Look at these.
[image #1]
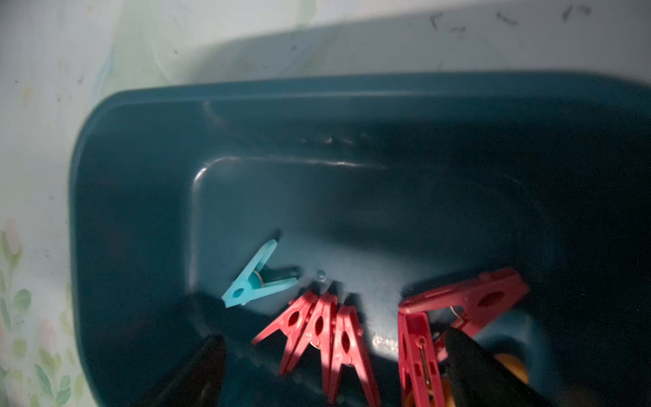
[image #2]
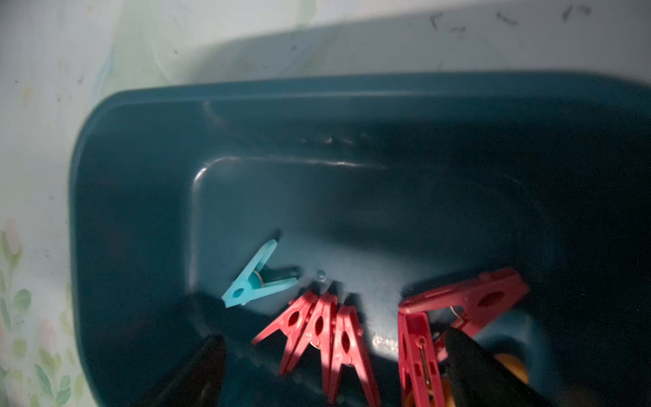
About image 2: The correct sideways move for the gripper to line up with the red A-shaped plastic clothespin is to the right.
